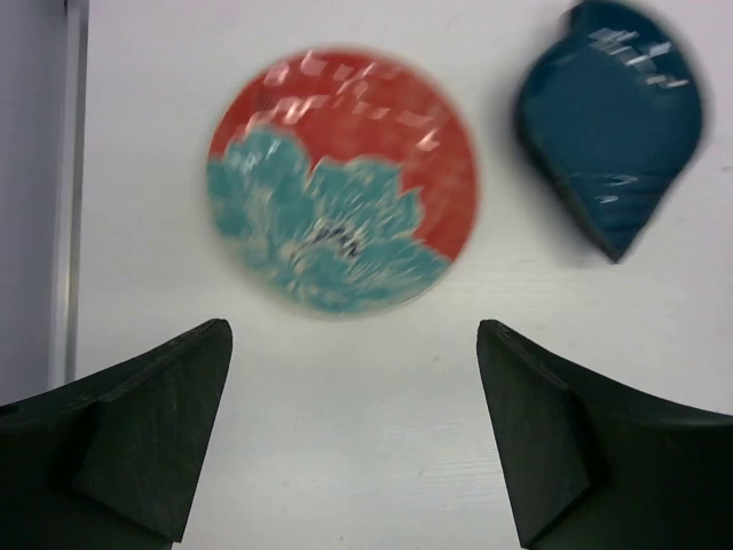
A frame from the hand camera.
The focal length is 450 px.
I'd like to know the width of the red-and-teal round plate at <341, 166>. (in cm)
21.2 centimetres.
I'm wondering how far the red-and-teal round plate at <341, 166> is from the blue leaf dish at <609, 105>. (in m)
0.226 metres.
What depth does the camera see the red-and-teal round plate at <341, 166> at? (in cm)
36.4 centimetres.
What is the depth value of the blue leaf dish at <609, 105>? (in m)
0.365 metres.
